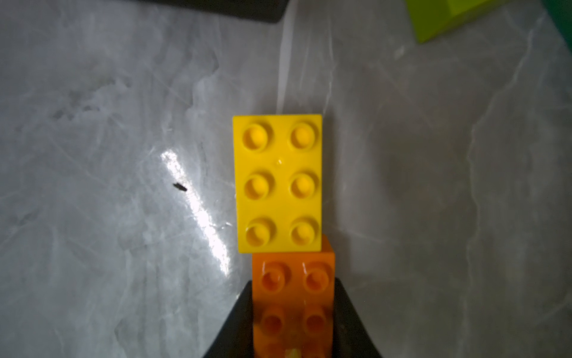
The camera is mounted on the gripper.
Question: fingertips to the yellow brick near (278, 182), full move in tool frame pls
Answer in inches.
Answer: Expressed in the hand's own frame, the displacement to the yellow brick near (278, 182) is 0.1 in left, 2.1 in up and 0.1 in forward.

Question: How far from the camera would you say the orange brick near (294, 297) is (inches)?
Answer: In camera coordinates, the orange brick near (294, 297) has a depth of 3.0 in.

